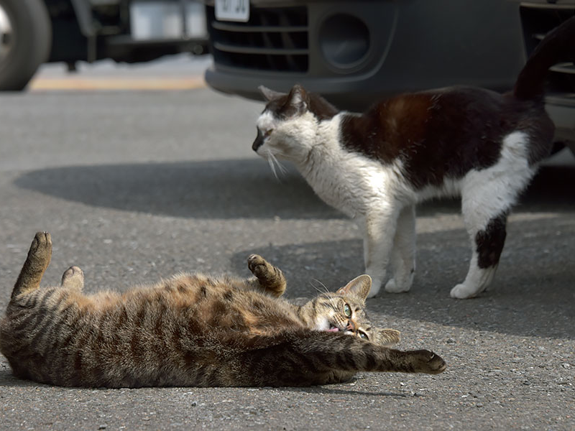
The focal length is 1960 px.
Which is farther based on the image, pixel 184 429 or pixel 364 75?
pixel 364 75

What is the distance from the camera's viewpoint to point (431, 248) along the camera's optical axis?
35.7ft

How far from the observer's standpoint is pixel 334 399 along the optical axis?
6.31m

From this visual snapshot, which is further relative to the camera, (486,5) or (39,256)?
(486,5)

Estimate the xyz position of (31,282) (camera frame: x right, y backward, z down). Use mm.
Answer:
(-930, -7123, 245)

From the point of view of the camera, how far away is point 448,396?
6.43 metres

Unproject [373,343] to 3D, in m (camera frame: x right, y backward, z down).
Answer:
(0.30, -6.93, 0.45)

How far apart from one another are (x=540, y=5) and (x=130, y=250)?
279 cm

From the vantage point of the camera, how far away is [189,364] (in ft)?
21.0

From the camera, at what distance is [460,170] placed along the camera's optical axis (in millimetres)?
8736

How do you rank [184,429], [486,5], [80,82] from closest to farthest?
[184,429] < [486,5] < [80,82]

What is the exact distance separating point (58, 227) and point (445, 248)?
2.47 meters

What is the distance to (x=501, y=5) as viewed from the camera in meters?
10.8

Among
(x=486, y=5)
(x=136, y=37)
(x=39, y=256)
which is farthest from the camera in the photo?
(x=136, y=37)

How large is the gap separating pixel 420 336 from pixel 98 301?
1.57 metres

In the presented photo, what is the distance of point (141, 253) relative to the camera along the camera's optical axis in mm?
10561

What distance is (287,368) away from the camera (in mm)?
6402

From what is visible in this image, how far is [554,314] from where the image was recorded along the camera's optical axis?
27.5ft

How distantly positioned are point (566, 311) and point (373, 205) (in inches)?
44.1

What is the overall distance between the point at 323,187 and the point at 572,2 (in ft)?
5.06

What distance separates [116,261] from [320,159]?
4.73 feet

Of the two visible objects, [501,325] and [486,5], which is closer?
[501,325]

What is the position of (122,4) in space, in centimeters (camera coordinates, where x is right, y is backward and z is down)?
(-184, -2184, -235)
